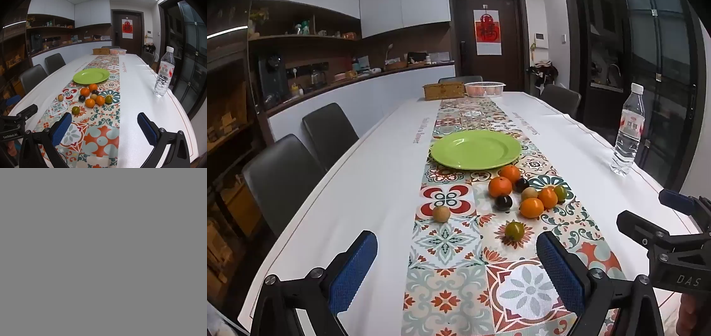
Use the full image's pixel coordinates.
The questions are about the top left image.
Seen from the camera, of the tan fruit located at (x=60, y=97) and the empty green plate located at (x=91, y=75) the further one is the empty green plate.
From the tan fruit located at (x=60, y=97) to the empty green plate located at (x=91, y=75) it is 24 centimeters.
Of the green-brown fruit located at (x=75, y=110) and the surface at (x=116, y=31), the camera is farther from the surface at (x=116, y=31).
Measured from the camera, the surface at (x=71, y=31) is 185 centimeters away.
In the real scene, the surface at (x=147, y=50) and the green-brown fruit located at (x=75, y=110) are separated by 235 centimeters, point to point.
